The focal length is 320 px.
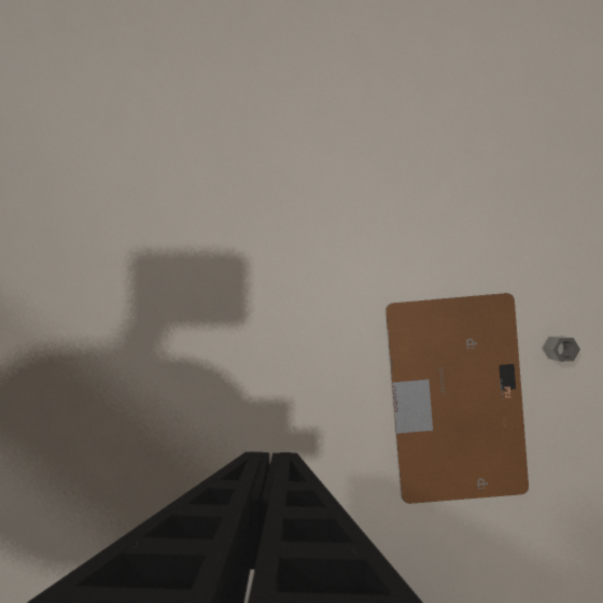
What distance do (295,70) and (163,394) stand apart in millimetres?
148

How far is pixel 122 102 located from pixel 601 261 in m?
0.21

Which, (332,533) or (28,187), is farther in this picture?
(28,187)

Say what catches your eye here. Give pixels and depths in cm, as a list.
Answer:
- card (458, 397): 13.4 cm
- nut (569, 349): 13.2 cm

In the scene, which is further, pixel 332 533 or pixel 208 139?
pixel 208 139

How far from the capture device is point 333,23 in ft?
0.43

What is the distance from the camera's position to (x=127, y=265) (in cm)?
13.5

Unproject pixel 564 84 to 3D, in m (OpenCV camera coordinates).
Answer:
(0.110, -0.091, 0.132)

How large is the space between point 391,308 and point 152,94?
135mm

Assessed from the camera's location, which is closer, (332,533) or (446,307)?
(332,533)

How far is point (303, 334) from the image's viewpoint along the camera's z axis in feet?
0.44

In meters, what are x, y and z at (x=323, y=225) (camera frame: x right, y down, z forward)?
(0.009, -0.032, 0.134)

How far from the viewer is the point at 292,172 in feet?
0.44

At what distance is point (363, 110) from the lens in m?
0.13

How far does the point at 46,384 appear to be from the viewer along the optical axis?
136 millimetres

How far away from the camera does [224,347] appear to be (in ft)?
0.44

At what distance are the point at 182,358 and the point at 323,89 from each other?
5.04 inches

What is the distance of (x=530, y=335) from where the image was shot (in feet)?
0.44
